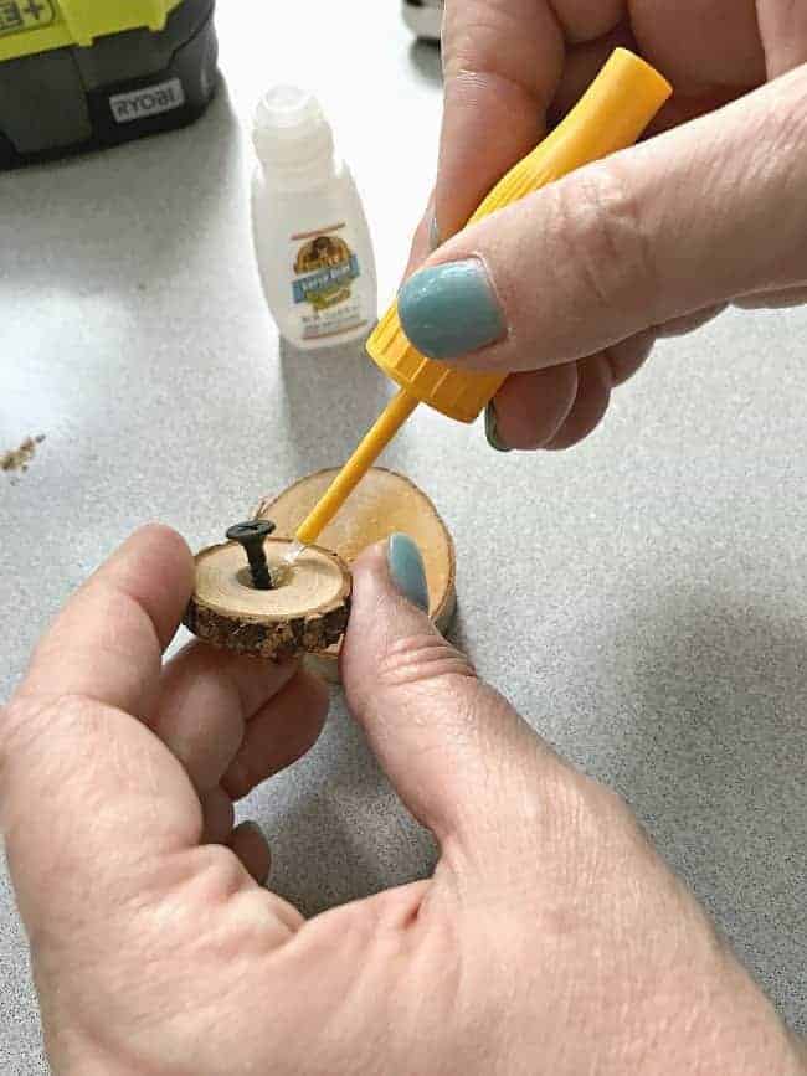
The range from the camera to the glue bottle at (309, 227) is 33.2 cm.
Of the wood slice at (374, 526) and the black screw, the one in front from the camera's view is the black screw.
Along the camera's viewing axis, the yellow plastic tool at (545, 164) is 24.2 cm out.
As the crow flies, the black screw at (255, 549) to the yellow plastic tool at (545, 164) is 7.2 cm.
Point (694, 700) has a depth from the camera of 29.2 cm.
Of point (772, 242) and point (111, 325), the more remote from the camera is point (111, 325).
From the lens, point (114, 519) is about 32.9 cm away.
